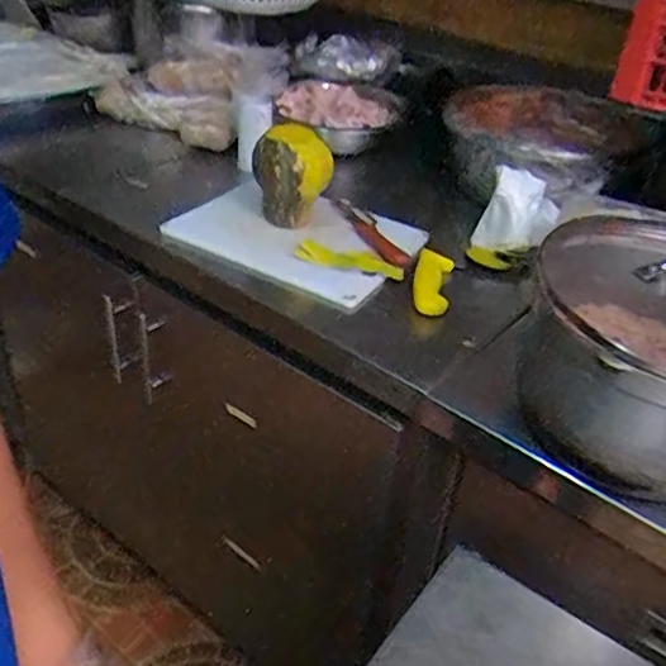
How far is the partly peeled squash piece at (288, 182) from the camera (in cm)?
84.6
